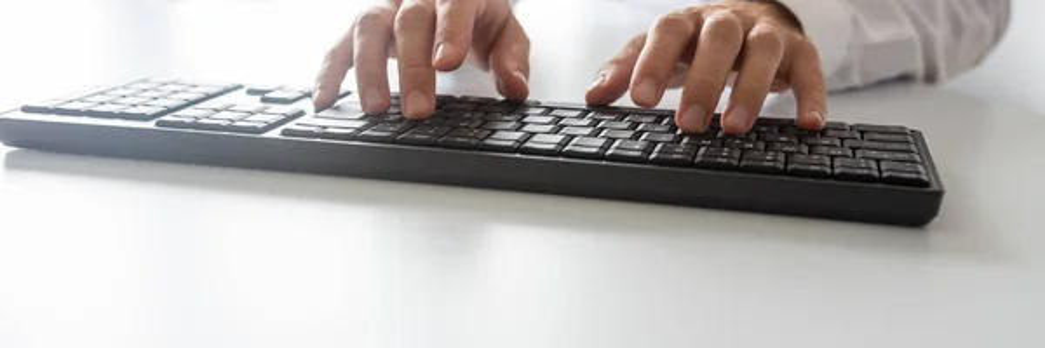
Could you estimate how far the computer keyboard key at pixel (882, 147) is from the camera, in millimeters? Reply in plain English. The camera sees the computer keyboard key at pixel (882, 147) at a depth of 641 mm.
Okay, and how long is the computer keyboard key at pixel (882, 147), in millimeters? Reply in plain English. Measured along its longest side, the computer keyboard key at pixel (882, 147) is about 31 mm.
